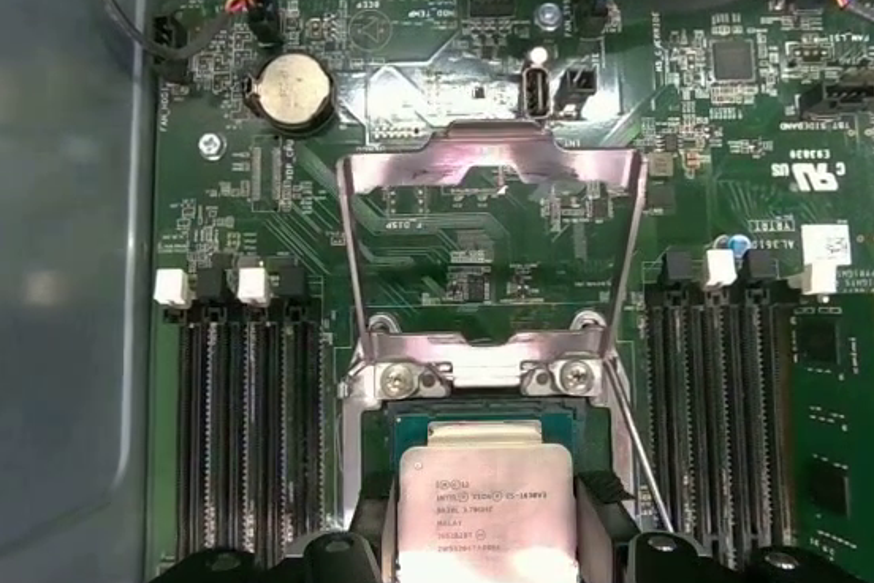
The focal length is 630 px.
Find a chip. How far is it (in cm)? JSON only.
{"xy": [732, 54], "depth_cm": 17.6}
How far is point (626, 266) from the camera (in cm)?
17.0
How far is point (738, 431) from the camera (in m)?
0.163
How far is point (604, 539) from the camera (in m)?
0.126
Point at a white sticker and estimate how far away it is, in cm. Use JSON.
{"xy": [824, 241], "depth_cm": 17.1}
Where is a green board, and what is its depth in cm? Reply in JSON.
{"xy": [486, 257], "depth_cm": 17.1}
